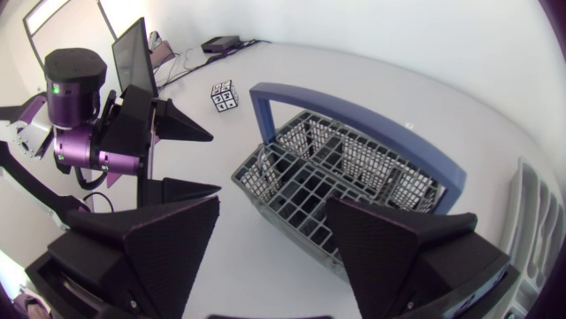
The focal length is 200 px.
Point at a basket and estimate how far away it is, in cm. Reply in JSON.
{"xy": [344, 181], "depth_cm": 20.2}
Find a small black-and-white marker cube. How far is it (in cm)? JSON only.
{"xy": [225, 96], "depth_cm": 52.7}
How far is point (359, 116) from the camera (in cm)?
12.2
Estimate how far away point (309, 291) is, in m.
0.229
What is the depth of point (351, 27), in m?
0.559
